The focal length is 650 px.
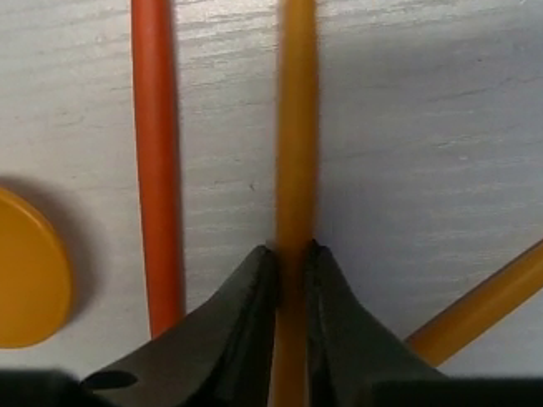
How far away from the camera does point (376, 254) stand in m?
0.15

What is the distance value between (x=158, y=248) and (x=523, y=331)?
0.09 metres

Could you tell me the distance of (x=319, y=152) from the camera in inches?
5.66

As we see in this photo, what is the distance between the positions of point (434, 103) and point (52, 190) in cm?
8.8

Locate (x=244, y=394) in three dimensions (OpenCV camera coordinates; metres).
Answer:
(-0.004, 0.029, 0.099)

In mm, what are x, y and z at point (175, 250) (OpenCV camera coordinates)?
(-22, 11, 150)

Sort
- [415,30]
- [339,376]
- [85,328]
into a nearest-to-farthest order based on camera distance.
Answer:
[339,376], [415,30], [85,328]

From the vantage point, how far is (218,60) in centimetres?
14.1

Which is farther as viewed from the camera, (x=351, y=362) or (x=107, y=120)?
(x=107, y=120)

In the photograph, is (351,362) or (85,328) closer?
(351,362)

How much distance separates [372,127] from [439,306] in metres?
0.04

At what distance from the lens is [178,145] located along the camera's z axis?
0.15m

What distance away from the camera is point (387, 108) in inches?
5.51

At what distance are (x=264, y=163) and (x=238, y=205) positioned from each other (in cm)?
1.1

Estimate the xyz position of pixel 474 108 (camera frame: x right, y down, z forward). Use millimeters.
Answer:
(44, -21, 138)

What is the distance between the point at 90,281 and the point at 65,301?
1.1 cm

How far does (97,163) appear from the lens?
0.489 ft

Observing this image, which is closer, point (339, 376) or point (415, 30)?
point (339, 376)

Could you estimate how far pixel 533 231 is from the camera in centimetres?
14.3

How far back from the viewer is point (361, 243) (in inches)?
5.83

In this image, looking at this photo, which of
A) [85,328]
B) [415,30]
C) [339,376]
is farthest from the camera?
[85,328]

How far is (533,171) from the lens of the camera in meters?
0.14

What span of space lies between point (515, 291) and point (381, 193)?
3.8 cm
